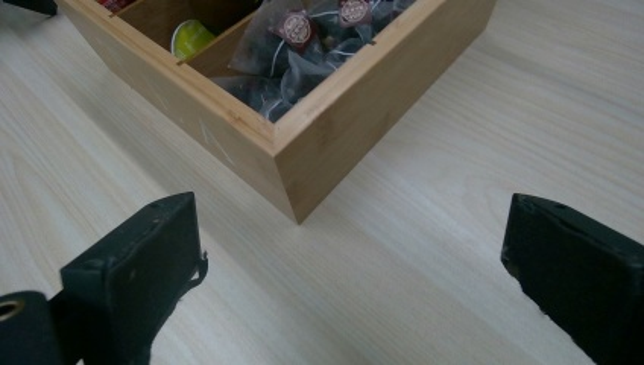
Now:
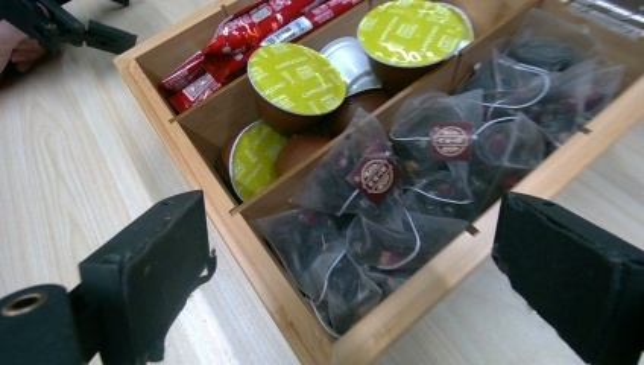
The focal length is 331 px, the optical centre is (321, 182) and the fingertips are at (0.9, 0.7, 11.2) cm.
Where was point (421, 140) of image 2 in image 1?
[332, 15]
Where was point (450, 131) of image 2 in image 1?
[353, 2]
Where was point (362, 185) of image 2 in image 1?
[286, 35]
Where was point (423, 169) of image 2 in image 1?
[337, 39]
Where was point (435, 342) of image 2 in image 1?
[372, 182]
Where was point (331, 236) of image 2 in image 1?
[269, 97]
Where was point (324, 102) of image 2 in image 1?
out of view
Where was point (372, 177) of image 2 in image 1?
[294, 29]
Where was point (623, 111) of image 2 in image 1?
out of view
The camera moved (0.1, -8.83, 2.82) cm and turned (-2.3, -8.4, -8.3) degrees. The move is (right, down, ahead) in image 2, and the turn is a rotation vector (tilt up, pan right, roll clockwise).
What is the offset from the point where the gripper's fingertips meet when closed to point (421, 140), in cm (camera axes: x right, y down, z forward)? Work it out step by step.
In image 1: (332, 15)
Lens distortion: small
Corrected for the turn = (332, 15) rotated by (2.3, 8.4, 8.3) degrees = (408, 1)
Disparity in y = 1 - 140 = -139 px
Pixels from centre = 1 - 182 = -181 px
Depth = (focal length * move down - pixels from centre * move ahead) / disparity = (331 * (-8.83) - (-181) * 2.82) / (-139) = (-2922.73 - (-510.42)) / (-139) = -2412.31 / (-139) = 17.4 cm
Right of the camera = (x - centre x) * depth / focal length = (421 - 321) * 17.4 / 331 = 5.3 cm
Down from the camera = (y - centre y) * depth / focal length = (140 - 182) * 17.4 / 331 = -2.2 cm
Offset = (right, down, depth) - fingertips = (5.3, -2.2, 17.4) - (0.9, 0.7, 11.2) = (4.4, -2.9, 6.2) cm
Would closing now pinch that exact spot? no
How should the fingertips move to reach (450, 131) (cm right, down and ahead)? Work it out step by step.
In image 1: (353, 2)
Lens distortion: small
Corrected for the turn = (353, 2) rotated by (2.3, 8.4, 8.3) degrees = (433, -11)
Disparity in y = -11 - 131 = -142 px
Pixels from centre = -11 - 182 = -193 px
Depth = (focal length * move down - pixels from centre * move ahead) / disparity = (331 * (-8.83) - (-193) * 2.82) / (-142) = (-2922.73 - (-544.26)) / (-142) = -2378.47 / (-142) = 16.7 cm
Right of the camera = (x - centre x) * depth / focal length = (450 - 321) * 16.7 / 331 = 6.5 cm
Down from the camera = (y - centre y) * depth / focal length = (131 - 182) * 16.7 / 331 = -2.6 cm
Offset = (right, down, depth) - fingertips = (6.5, -2.6, 16.7) - (0.9, 0.7, 11.2) = (5.6, -3.3, 5.5) cm
Would closing now pinch that exact spot? no
